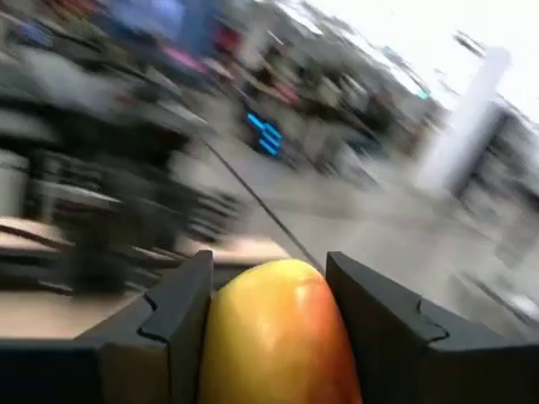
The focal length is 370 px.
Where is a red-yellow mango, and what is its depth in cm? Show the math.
Position in the image: (279, 330)
Endpoints: (206, 331), (346, 331)
Size in pixels = 346 − 206 = 140 px
True size ≈ 3.2 cm
Distance from the camera = focal length × true size / size in pixels = 370 × 3.2 / 140 = 8.5 cm
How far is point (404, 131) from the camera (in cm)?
509.7
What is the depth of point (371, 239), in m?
3.58
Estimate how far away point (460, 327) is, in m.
0.06
